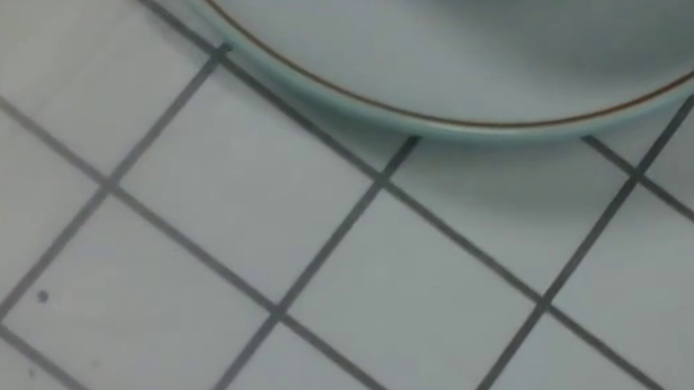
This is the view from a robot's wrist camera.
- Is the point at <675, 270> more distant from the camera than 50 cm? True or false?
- false
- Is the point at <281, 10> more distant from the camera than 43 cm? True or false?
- false
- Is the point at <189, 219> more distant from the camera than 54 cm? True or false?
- false
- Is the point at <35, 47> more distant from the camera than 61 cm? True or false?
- false
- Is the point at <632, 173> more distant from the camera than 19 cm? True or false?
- true
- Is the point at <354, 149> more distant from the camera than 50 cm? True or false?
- false
